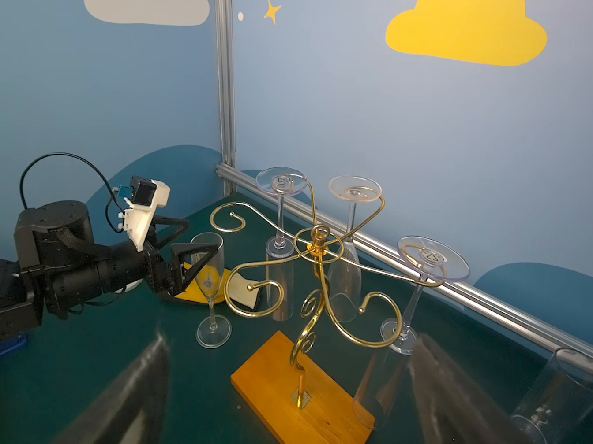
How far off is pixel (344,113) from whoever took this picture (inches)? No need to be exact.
27 inches.

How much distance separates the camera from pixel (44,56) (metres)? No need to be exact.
0.53 metres.

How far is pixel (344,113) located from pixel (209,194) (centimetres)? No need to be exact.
55 centimetres.

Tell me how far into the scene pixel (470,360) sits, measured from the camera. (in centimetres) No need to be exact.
63 centimetres.

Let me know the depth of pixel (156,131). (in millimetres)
774 millimetres.

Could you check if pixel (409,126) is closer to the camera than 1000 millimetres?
Yep.

